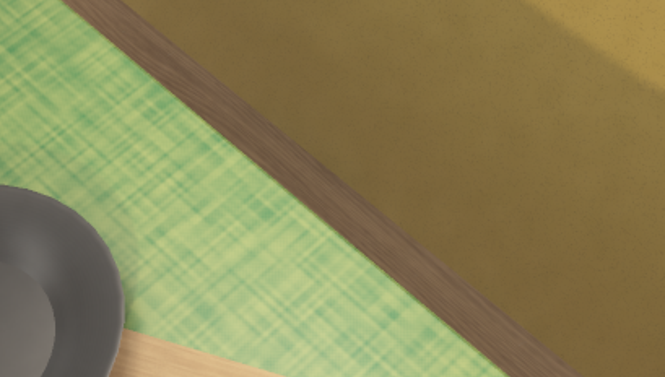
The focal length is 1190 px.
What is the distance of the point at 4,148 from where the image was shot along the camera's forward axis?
623 millimetres

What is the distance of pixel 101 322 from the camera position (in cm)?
54.4

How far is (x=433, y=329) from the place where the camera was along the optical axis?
21.22 inches

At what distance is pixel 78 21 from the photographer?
0.666 m

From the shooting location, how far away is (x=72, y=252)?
0.568 meters

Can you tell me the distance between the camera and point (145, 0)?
158.6 cm

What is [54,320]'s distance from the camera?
0.558 metres

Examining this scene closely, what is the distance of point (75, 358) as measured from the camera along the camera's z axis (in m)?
0.539

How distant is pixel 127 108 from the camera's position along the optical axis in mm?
629
